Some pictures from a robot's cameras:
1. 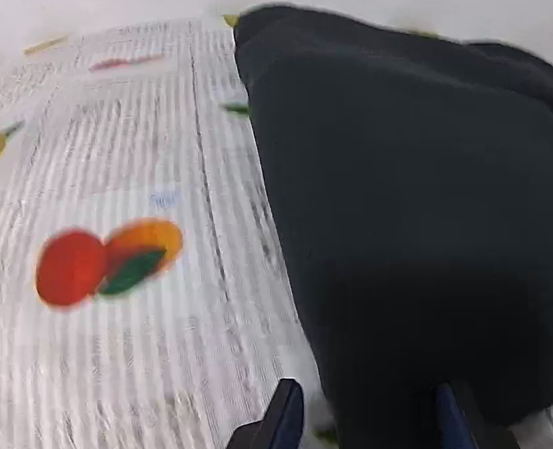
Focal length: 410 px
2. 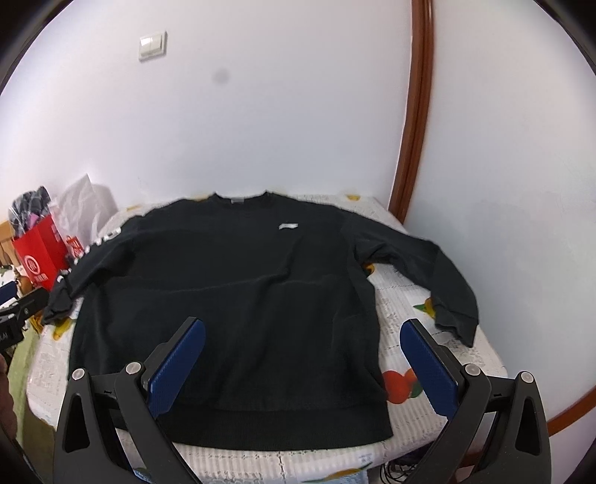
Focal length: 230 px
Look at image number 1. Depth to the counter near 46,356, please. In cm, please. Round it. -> About 15 cm.
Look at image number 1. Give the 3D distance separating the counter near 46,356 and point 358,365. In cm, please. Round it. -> About 13 cm.
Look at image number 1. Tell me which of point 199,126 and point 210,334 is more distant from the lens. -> Point 199,126.
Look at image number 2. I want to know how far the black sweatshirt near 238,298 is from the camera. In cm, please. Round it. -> About 35 cm.
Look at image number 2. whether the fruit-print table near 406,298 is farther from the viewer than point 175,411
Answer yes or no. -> Yes.
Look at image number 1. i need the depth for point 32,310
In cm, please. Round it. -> About 17 cm.
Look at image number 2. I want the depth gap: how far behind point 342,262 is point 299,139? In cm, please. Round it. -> About 15 cm.
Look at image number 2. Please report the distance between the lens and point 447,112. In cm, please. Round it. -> About 48 cm.
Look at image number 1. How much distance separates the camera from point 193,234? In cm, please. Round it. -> About 20 cm.
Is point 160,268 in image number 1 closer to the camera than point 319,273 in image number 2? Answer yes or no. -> Yes.
